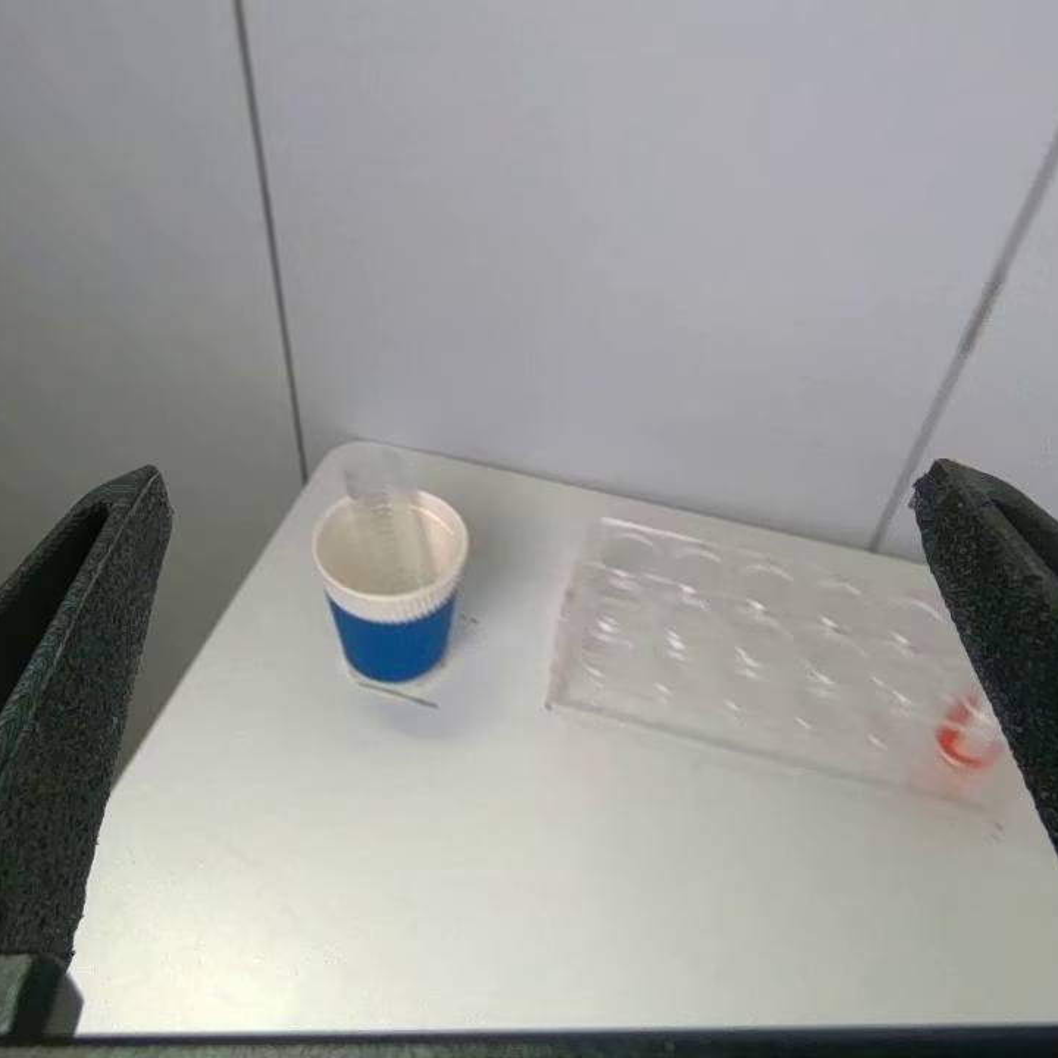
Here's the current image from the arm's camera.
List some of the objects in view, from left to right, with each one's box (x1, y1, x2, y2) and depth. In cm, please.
1. blue and white cup: [313, 491, 469, 683]; 49.6 cm
2. clear plastic tray: [550, 519, 1015, 808]; 54.1 cm

